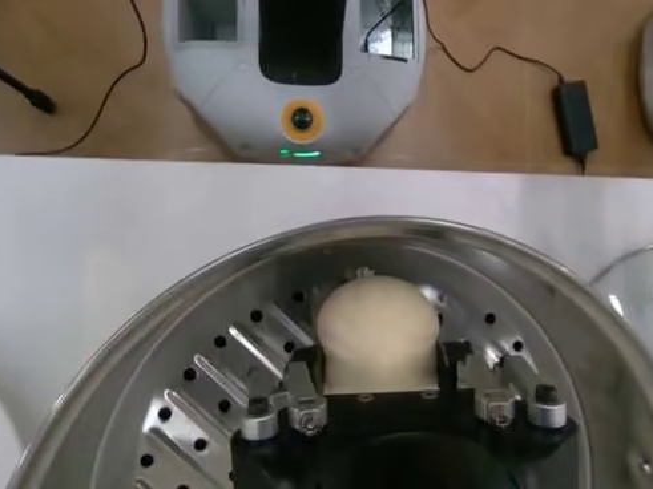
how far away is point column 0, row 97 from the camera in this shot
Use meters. 1.076 meters.
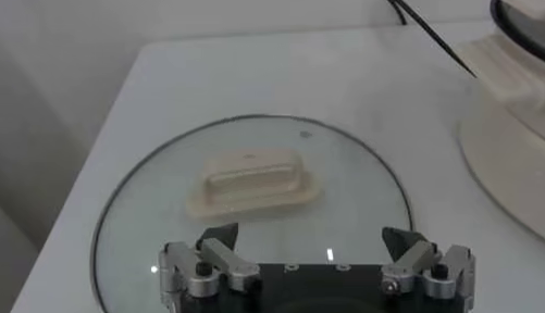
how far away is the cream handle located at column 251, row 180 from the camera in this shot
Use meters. 0.293 meters.
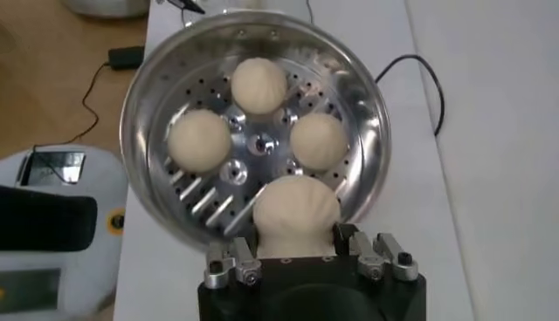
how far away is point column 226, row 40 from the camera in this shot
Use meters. 0.389 meters.
